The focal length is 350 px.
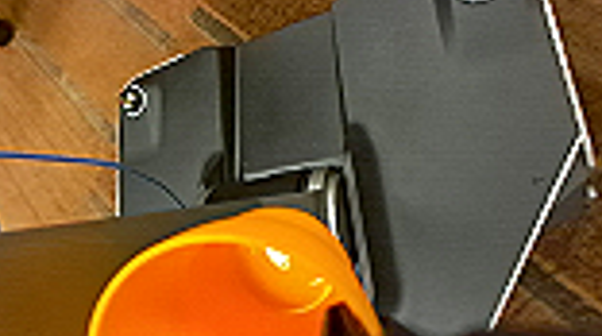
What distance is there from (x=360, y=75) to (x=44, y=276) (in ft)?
1.156

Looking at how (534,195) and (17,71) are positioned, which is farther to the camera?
(17,71)

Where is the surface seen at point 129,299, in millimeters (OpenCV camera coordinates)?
(-68, 52, 138)

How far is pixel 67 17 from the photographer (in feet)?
3.672

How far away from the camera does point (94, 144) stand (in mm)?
1045

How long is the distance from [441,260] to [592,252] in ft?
1.244

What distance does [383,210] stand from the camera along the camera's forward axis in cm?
37.7

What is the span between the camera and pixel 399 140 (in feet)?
1.258

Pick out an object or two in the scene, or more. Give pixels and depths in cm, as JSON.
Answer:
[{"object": "yellow bowl", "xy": [237, 283], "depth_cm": 19.2}]

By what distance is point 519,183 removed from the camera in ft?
1.089

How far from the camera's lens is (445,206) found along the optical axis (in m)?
0.358

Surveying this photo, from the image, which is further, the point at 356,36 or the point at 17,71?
the point at 17,71

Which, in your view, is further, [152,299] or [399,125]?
[399,125]

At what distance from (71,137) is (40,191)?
0.794ft

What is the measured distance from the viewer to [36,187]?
1.173 m

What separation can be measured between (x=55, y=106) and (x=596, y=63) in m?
1.389

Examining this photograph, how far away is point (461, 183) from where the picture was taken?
1.166ft

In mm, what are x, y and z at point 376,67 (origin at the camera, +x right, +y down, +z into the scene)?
(88, -117, 406)
